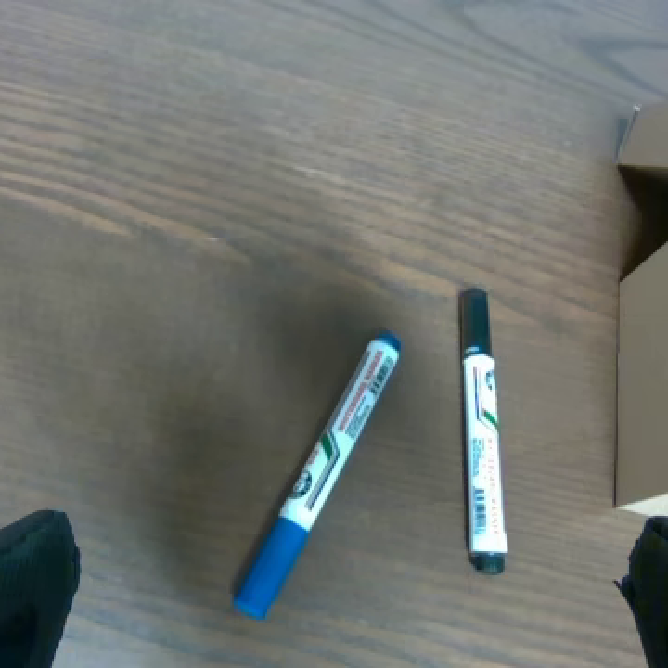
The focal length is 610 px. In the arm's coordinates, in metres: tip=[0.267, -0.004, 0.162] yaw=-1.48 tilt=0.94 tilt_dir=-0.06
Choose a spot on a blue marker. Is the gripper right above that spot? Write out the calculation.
Blue marker: pixel (277, 557)
Going straight down, the gripper lands at: (262, 600)
Gap right in the picture ≈ 0.004 m
Gap up in the picture ≈ 0.016 m
Picture right, in the arm's axes = (cos(yaw), sin(yaw)) = (cos(-1.48), sin(-1.48)) = (0.091, -0.996)
Picture up, in the arm's axes = (-sin(yaw), cos(yaw)) = (0.996, 0.091)
Move = gap right × picture right + gap up × picture up = 0.004 × (0.091, -0.996) + 0.016 × (0.996, 0.091) = (0.016, -0.003) m
Target = tip + move = (0.267, -0.004) + (0.016, -0.003) = (0.283, -0.007) m
Length of the move = √(0.016² + (-0.003)²) = 0.016 m
Lined up (within 0.02 m)? 0.016 < 0.02, so yes
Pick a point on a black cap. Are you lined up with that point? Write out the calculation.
Black cap: pixel (475, 303)
Going straight down, the gripper lands at: (262, 600)
Gap right in the picture ≈ 0.101 m
Gap up in the picture ≈ 0.145 m
Picture right, in the arm's axes = (cos(yaw), sin(yaw)) = (cos(-1.48), sin(-1.48)) = (0.091, -0.996)
Picture up, in the arm's axes = (-sin(yaw), cos(yaw)) = (0.996, 0.091)
Move = gap right × picture right + gap up × picture up = 0.101 × (0.091, -0.996) + 0.145 × (0.996, 0.091) = (0.154, -0.087) m
Target = tip + move = (0.267, -0.004) + (0.154, -0.087) = (0.421, -0.091) m
Length of the move = √(0.154² + (-0.087)²) = 0.177 m
Lined up (within 0.02 m)? 0.177 ≥ 0.02, so no
